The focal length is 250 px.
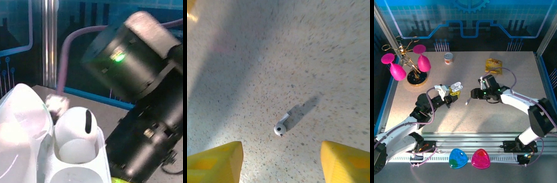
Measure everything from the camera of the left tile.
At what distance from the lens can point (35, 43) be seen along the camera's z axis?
86.6cm

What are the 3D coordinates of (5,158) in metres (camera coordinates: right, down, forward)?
(-0.021, 0.017, 0.058)

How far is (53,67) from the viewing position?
0.929 m

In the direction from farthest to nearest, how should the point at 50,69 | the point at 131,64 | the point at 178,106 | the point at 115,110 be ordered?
the point at 50,69, the point at 115,110, the point at 178,106, the point at 131,64

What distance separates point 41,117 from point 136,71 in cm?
13.4

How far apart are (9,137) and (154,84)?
0.171 m

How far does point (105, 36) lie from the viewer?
223 millimetres

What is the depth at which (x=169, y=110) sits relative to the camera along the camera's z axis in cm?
22.8

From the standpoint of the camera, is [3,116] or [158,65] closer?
[3,116]

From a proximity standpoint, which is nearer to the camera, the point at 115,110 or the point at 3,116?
the point at 3,116

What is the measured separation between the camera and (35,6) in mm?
826

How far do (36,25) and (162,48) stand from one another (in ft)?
2.319

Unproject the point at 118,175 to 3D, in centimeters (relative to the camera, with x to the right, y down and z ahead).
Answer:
(2.2, 7.0, 20.5)

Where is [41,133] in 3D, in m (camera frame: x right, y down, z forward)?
(-0.017, 0.014, 0.083)

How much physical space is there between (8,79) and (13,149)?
0.767m

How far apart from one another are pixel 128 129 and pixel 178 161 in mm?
358

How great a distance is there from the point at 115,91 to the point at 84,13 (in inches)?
25.43

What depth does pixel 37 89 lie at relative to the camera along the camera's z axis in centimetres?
87.4

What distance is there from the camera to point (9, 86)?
798mm

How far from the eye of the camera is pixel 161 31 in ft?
0.689

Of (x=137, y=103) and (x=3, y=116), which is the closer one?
(x=3, y=116)

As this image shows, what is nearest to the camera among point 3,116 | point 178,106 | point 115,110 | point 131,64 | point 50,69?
point 3,116

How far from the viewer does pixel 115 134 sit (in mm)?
243
